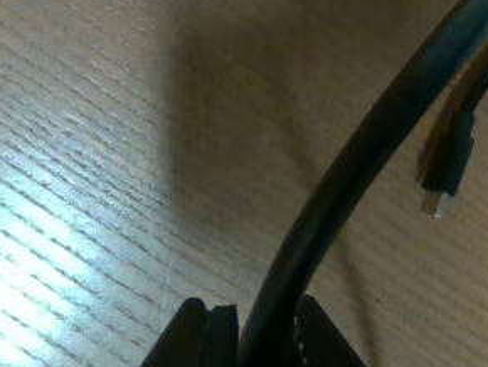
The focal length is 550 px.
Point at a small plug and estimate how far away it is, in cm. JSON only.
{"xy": [453, 147], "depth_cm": 16.6}
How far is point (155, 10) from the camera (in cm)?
15.3
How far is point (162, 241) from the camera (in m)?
0.160
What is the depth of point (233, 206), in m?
0.162
